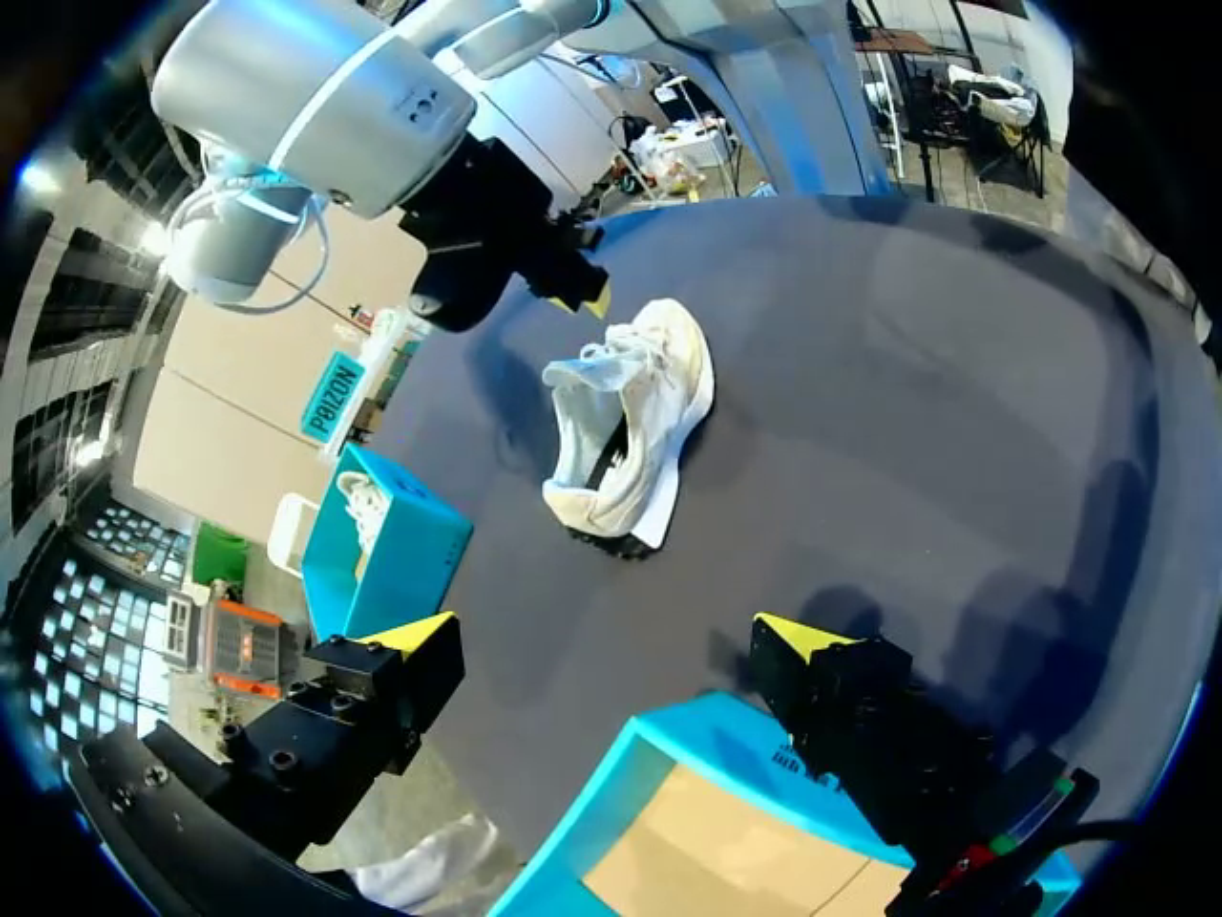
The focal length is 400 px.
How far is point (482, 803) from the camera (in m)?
0.375
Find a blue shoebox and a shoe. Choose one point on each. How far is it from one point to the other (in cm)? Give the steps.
Blue shoebox: pixel (422, 539), depth ≈ 51.1 cm
Shoe: pixel (642, 383), depth ≈ 34.6 cm
Gap across the image ≈ 33.3 cm
Depth gap = 51.1 − 34.6 = 16.5 cm
Total distance = √(gap across the image² + depth gap²) = √(33.3² + 16.5²) = 37.2 cm
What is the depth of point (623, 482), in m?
0.343
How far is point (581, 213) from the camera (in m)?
2.373
